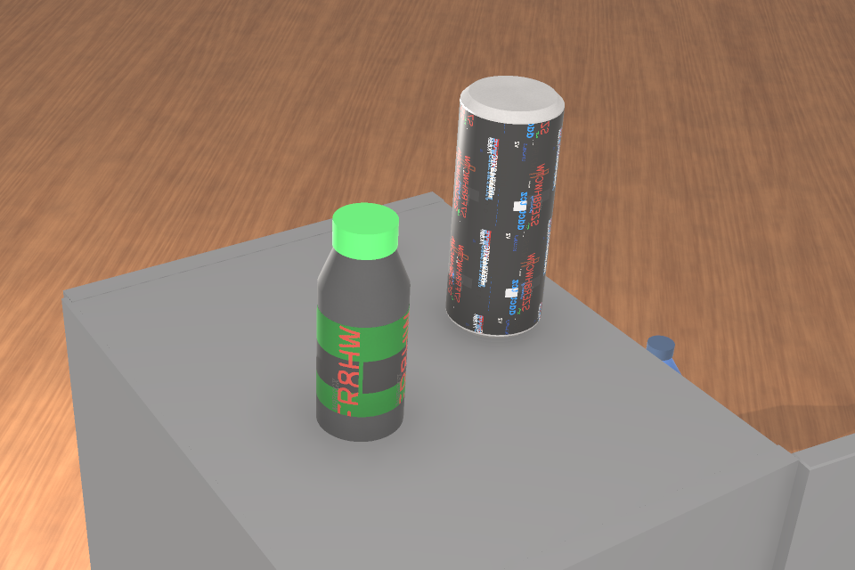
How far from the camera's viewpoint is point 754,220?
2047 mm

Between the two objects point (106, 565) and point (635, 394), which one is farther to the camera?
point (106, 565)

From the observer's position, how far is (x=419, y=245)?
0.808m

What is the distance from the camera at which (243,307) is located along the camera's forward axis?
0.740 m

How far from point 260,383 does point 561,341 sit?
0.166 m

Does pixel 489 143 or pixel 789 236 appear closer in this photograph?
pixel 489 143

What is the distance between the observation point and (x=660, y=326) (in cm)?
177.8

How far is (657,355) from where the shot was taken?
145.4cm

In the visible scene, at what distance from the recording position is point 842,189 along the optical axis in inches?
84.77

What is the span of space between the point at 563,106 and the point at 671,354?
82.8cm

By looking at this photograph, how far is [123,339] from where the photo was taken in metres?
0.707

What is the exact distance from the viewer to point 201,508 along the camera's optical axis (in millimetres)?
629

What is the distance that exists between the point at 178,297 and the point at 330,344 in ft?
0.519

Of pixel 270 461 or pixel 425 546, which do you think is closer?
pixel 425 546

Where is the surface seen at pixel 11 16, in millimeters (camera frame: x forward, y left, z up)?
(2612, 812, 524)

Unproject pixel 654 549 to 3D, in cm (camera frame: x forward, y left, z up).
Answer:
(61.0, -10.3, -12.0)

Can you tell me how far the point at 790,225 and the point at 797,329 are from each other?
29.6cm

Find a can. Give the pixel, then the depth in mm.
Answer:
(502, 204), 678 mm
